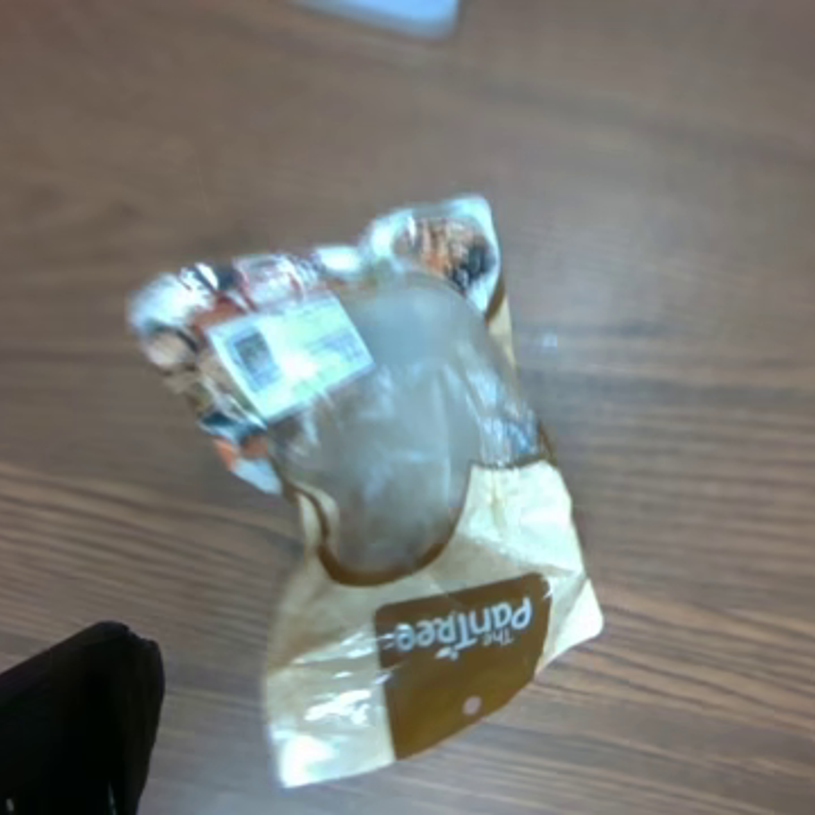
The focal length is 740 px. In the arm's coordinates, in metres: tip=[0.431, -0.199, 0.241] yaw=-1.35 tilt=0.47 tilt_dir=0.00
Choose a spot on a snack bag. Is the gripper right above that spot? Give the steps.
Snack bag: pixel (372, 490)
Spot straight below the gripper: (429, 494)
Gap right in the picture ≈ -0.022 m
Gap up in the picture ≈ 0.001 m
Picture right, in the arm's axes = (cos(yaw), sin(yaw)) = (cos(-1.35), sin(-1.35)) = (0.219, -0.976)
Picture up, in the arm's axes = (-sin(yaw), cos(yaw)) = (0.976, 0.219)
Move = gap right × picture right + gap up × picture up = -0.022 × (0.219, -0.976) + 0.001 × (0.976, 0.219) = (-0.004, 0.022) m
Goal = tip + move = (0.431, -0.199) + (-0.004, 0.022) = (0.427, -0.177) m
Distance to move = √((-0.004)² + 0.022²) = 0.022 m
Lined up (within 0.02 m)? 0.022 ≥ 0.02, so no
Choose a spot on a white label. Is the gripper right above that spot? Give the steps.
White label: pixel (286, 342)
Spot straight below the gripper: (429, 494)
Gap right in the picture ≈ -0.055 m
Gap up in the picture ≈ 0.057 m
Picture right, in the arm's axes = (cos(yaw), sin(yaw)) = (cos(-1.35), sin(-1.35)) = (0.219, -0.976)
Picture up, in the arm's axes = (-sin(yaw), cos(yaw)) = (0.976, 0.219)
Move = gap right × picture right + gap up × picture up = -0.055 × (0.219, -0.976) + 0.057 × (0.976, 0.219) = (0.044, 0.066) m
Goal = tip + move = (0.431, -0.199) + (0.044, 0.066) = (0.475, -0.133) m
Distance to move = √(0.044² + 0.066²) = 0.079 m
Lined up (within 0.02 m)? 0.079 ≥ 0.02, so no
